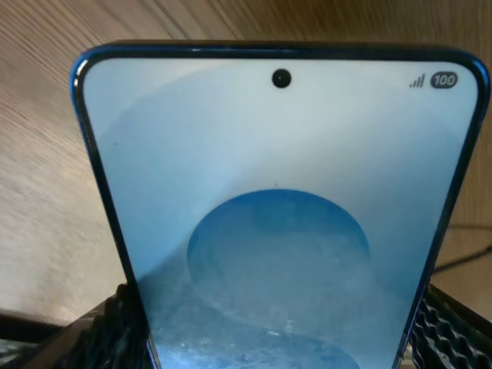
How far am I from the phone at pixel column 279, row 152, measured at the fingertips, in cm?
5.0 centimeters

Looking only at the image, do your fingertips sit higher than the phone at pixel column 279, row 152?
no

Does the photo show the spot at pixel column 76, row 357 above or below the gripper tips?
below

